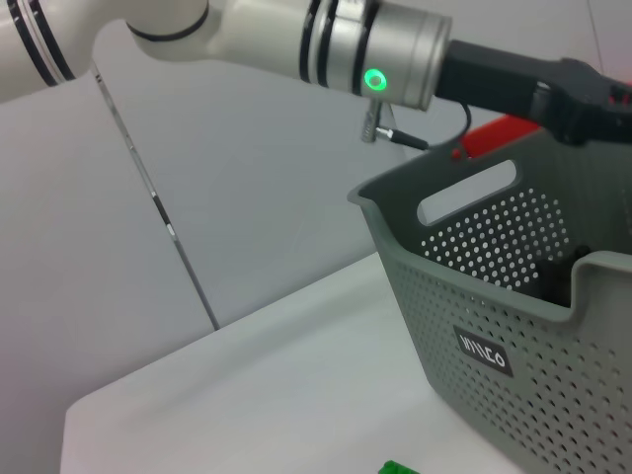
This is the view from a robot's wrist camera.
Operator: Between the surface at (x=599, y=186) and the bin at (x=513, y=326), which is further from where the shot was taken?
Robot: the surface at (x=599, y=186)
Operator: How far away from the viewer does the surface at (x=146, y=336) sit? (Unit: cm)
Robot: 88.1cm
Operator: How long would a straight line from the surface at (x=140, y=121) to the bin at (x=513, y=326) be? (Unit: cm)
Robot: 63.2cm
Operator: depth of the surface at (x=499, y=295)
(Unit: cm)
Robot: 32.5cm
Operator: Is the surface at (x=140, y=121) more than 39cm from where the picture was taken?
Robot: yes
Operator: What depth would a depth sensor at the camera report for the surface at (x=376, y=295)? (Unit: cm)
Robot: 77.9cm
